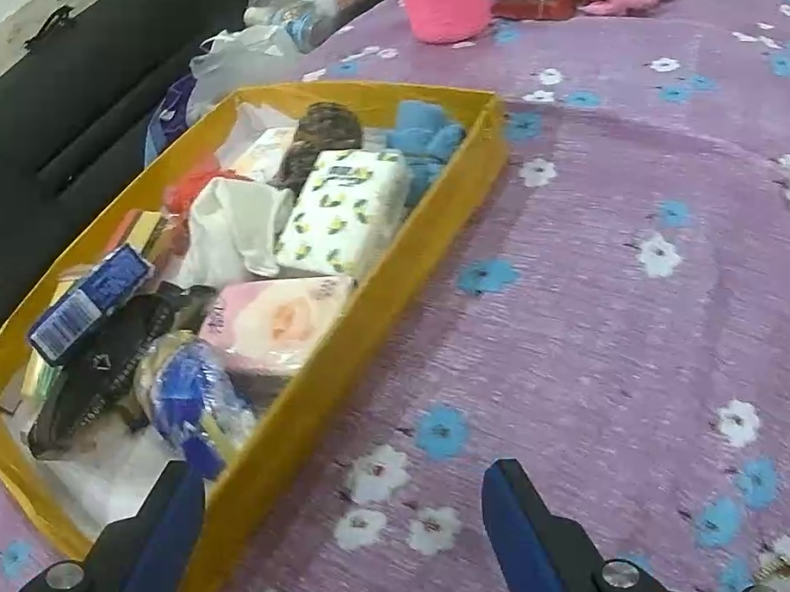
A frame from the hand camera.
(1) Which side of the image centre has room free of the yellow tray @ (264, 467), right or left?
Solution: right
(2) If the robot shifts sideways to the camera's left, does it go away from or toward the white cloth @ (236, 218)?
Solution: toward
